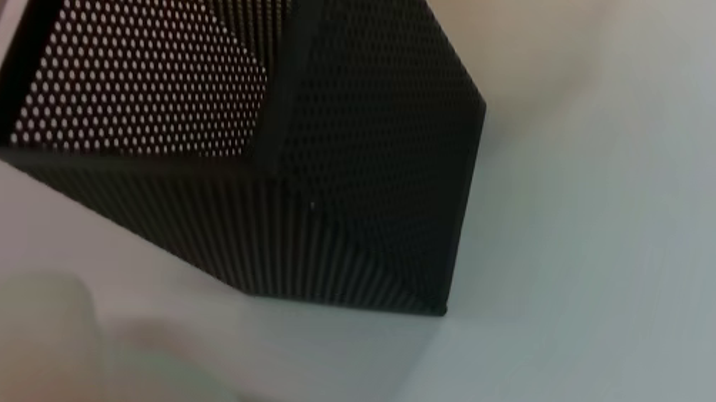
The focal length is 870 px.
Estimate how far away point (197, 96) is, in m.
0.247
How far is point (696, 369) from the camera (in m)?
0.227
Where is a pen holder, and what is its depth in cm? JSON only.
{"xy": [233, 74], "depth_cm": 26.0}
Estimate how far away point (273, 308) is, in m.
0.282
